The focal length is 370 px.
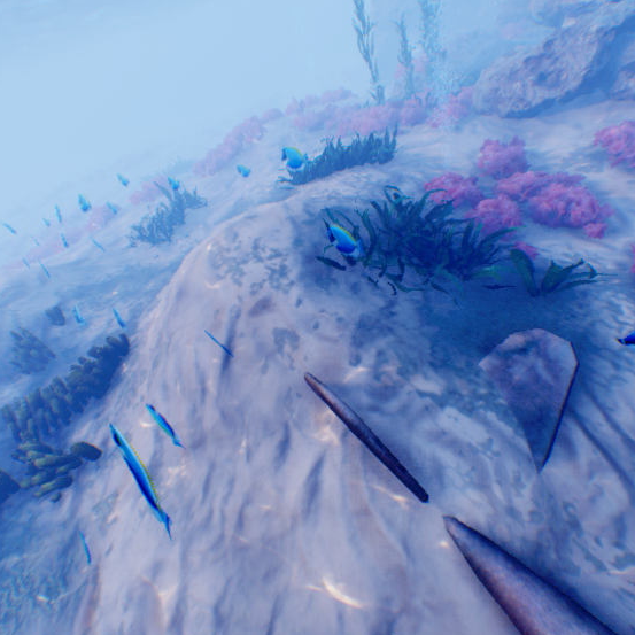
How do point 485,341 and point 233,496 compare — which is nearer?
point 233,496

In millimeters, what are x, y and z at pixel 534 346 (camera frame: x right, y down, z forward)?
(2808, 367, 4710)

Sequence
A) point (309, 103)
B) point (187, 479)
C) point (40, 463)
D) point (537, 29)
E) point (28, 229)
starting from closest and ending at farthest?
point (187, 479), point (40, 463), point (537, 29), point (309, 103), point (28, 229)

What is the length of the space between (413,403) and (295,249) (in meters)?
3.21

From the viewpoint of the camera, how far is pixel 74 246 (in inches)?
738

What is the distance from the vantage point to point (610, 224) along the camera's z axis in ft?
22.7

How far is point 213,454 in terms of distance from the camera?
16.7 ft

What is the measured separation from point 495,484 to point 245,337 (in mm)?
3705

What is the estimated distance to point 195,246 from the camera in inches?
505

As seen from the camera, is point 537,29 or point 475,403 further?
point 537,29

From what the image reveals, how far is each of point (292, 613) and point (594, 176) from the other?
32.3 feet

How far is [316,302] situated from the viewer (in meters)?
5.58

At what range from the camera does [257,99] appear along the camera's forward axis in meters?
55.5

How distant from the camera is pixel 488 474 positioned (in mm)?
3966

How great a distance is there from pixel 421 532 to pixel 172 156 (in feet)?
134

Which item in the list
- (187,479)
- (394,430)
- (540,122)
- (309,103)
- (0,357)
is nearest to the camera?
(394,430)

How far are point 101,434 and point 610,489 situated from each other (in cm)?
750

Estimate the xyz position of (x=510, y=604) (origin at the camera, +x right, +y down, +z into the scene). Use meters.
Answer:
(1.71, 2.54, 3.29)

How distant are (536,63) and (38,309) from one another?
15.9 m

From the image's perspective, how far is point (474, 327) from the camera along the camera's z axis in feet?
17.4

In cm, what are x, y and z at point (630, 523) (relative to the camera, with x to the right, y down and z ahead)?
(312, 204, 364)

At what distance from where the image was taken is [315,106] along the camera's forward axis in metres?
22.9
